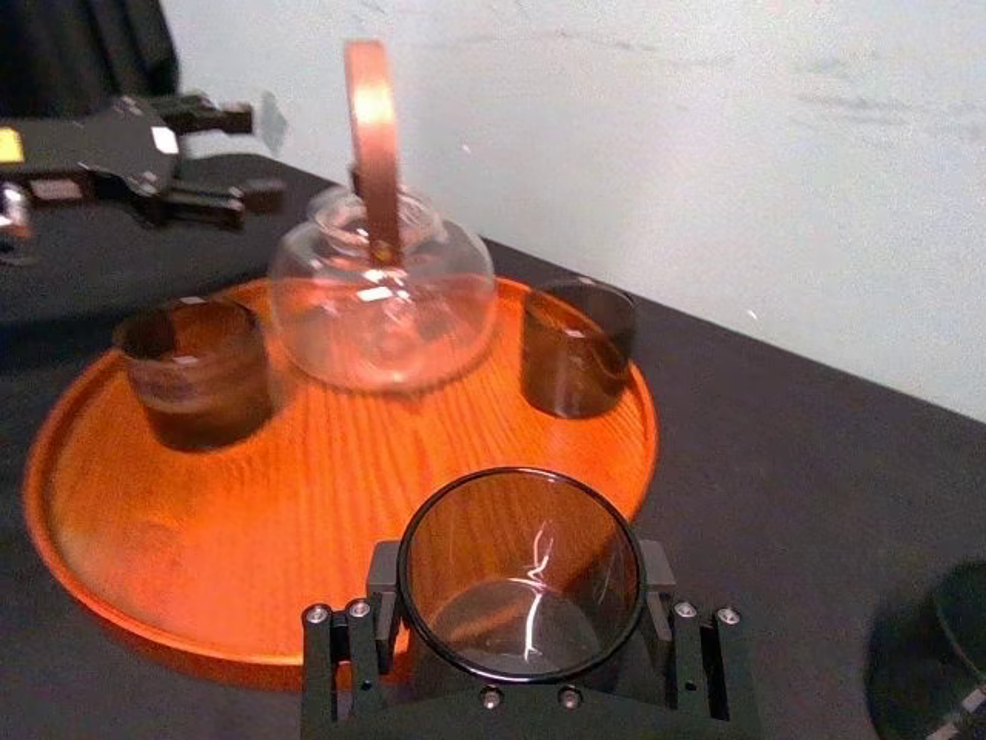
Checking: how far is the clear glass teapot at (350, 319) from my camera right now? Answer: about 0.33 m
